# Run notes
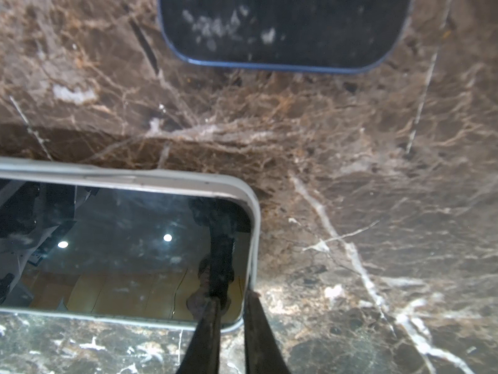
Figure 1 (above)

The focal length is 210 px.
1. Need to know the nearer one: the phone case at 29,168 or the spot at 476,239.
phone case at 29,168
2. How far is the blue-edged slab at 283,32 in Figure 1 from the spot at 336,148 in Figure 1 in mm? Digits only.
42
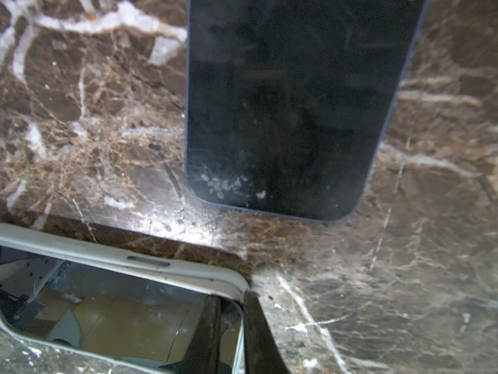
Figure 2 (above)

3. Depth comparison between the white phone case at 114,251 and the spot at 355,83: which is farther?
white phone case at 114,251
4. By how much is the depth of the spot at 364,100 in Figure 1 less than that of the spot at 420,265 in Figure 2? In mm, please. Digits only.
25
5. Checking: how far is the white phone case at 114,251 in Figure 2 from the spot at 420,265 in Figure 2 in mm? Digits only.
145
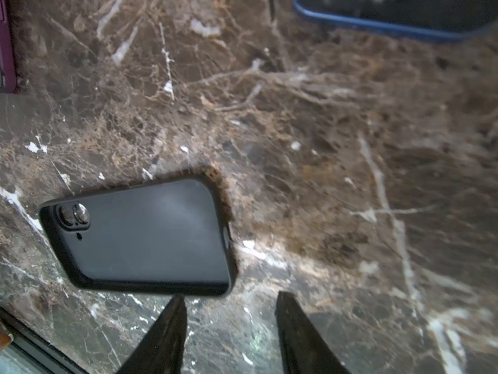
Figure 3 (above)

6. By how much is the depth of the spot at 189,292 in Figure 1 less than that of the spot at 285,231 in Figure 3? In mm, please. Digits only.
21
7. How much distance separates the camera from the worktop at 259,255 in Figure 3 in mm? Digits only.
124
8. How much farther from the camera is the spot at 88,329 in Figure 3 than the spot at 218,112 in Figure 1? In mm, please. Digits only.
117
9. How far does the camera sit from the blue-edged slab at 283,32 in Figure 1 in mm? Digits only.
62
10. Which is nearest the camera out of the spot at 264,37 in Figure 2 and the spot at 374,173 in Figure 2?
spot at 264,37 in Figure 2
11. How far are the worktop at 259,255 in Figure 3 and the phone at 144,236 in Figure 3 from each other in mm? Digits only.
82
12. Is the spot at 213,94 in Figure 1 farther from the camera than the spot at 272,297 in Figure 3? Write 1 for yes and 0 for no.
0
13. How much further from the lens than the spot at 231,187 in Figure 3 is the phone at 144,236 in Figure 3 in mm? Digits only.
25
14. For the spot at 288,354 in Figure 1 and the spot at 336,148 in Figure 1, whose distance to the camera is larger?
spot at 288,354 in Figure 1
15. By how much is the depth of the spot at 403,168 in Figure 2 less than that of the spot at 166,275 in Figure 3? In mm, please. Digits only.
58
